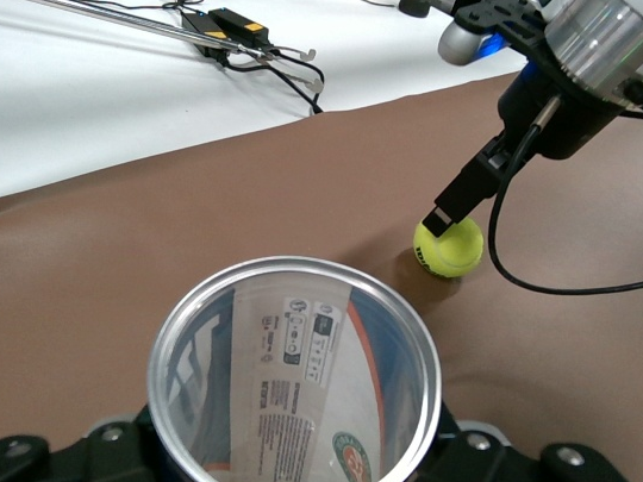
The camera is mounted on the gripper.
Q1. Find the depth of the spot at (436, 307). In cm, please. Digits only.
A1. 43.7

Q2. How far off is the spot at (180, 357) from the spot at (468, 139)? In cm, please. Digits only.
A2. 64.3

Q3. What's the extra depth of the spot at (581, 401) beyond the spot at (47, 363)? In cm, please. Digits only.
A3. 7.0

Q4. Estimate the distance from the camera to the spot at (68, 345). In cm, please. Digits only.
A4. 33.5

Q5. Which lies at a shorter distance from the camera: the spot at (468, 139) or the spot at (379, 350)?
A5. spot at (379, 350)

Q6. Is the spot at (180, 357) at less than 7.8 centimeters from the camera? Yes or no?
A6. no

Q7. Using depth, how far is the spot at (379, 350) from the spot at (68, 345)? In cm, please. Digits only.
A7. 27.2

